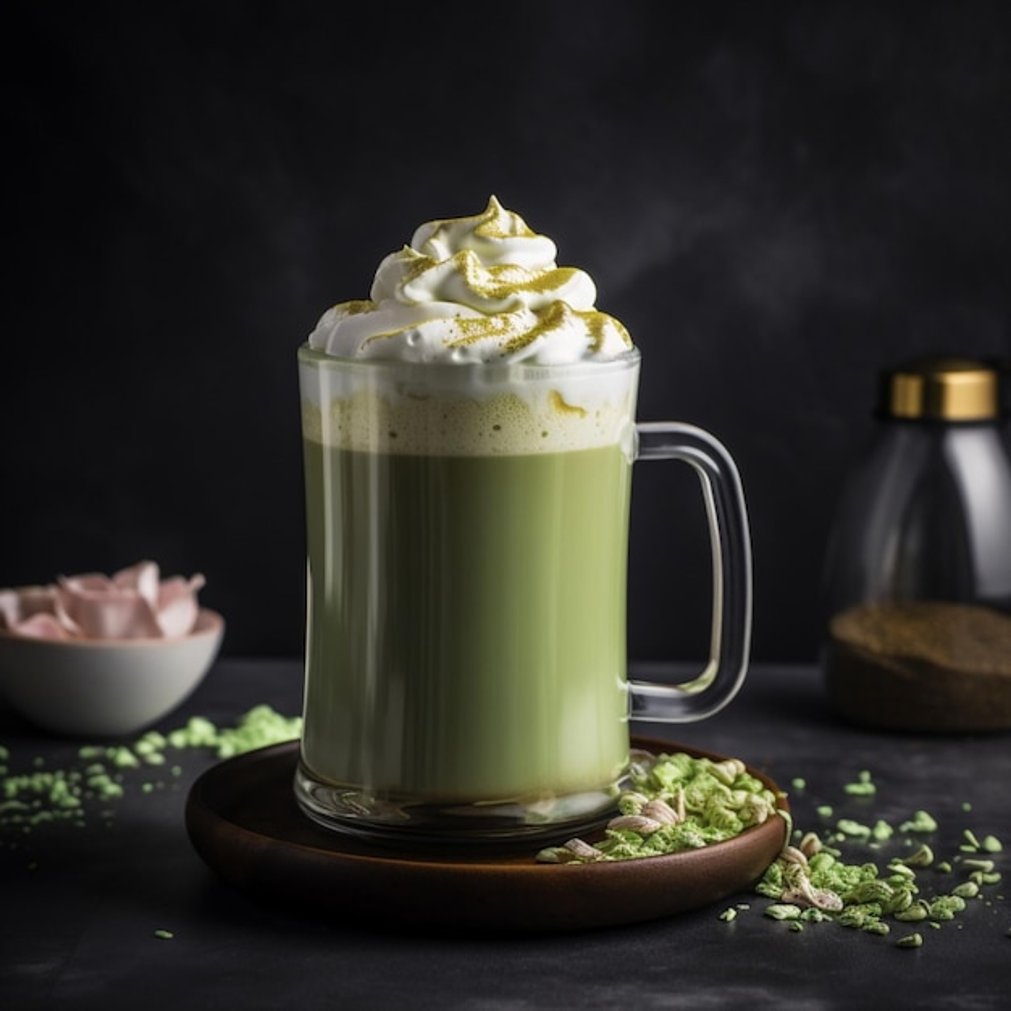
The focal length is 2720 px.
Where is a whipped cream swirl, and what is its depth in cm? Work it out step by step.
Location: (474, 301)
Endpoints: (322, 317), (612, 317)
Size in pixels = 612 - 322 = 290 px
Actual size ≈ 7.6 cm
Distance from the camera = focal length · actual size / size in pixels = 2720 · 7.6 / 290 = 71.3 cm
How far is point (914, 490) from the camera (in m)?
0.929
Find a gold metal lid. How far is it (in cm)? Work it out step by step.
Location: (942, 390)
Endpoints: (884, 391), (998, 390)
Size in pixels = √((998 - 884)² + (391 - 390)²) = 114 px
Actual size ≈ 3.9 cm
Distance from the camera = focal length · actual size / size in pixels = 2720 · 3.9 / 114 = 93.1 cm
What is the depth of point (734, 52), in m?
0.995
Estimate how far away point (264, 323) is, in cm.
101.8
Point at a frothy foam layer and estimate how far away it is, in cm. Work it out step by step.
Location: (465, 407)
Endpoints: (304, 404), (633, 411)
Size in pixels = √((633 - 304)² + (411 - 404)²) = 329 px
Actual size ≈ 8.4 cm
Distance from the camera = focal length · actual size / size in pixels = 2720 · 8.4 / 329 = 69.4 cm
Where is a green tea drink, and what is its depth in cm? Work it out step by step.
Location: (465, 541)
Endpoints: (456, 837), (490, 202)
Size in pixels = √((490 - 456)² + (837 - 202)²) = 636 px
Actual size ≈ 16.6 cm
Distance from the camera = focal length · actual size / size in pixels = 2720 · 16.6 / 636 = 71.0 cm
